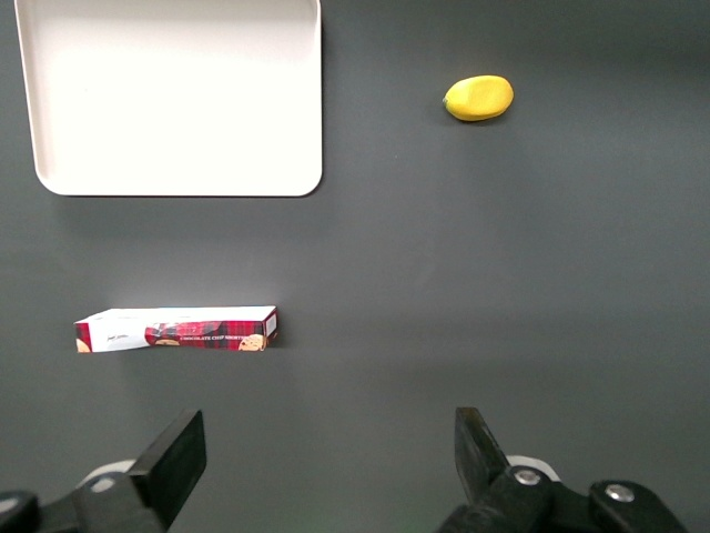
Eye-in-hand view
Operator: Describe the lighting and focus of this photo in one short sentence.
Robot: The photo is mostly sharp, with soft, somewhat uneven lighting that is brightest at the upper left.
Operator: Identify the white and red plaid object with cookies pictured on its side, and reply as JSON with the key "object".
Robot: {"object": "cookie box"}
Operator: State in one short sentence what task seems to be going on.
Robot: A gripper seems to be set up to pick up items from a gray surface, perhaps to place them in the tray.
Operator: Tell me the distance between the camera and the surface at (144,446).
Robot: 64.0 centimetres.
Operator: Distance of the box located at (178,330) from the lens?
Robot: 53.1 centimetres.
Operator: camera to the off-white tray located at (178,184) distance pls
Robot: 57.8 centimetres.
